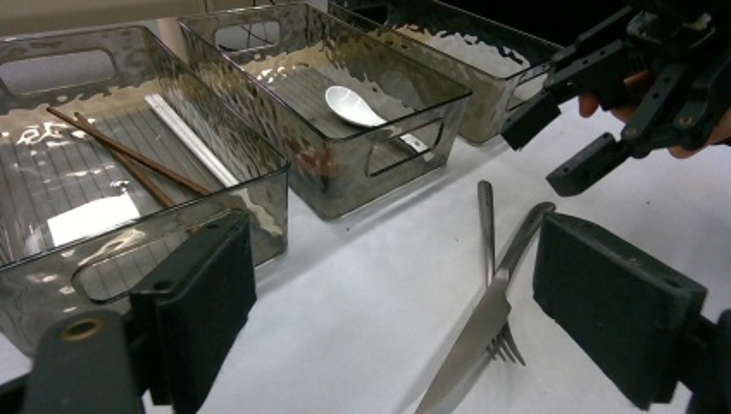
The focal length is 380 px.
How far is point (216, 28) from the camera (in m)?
0.394
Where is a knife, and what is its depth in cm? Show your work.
Location: (490, 313)
Edges: (478, 305), (505, 320)
Apparent size = √((505 - 478)² + (320 - 305)²) = 31 px
Real size ≈ 1.9 cm
Distance from the camera = focal length × real size / apparent size = 380 × 1.9 / 31 = 23.3 cm
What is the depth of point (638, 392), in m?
0.066
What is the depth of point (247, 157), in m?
0.267
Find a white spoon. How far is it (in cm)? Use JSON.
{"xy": [350, 107], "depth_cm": 39.4}
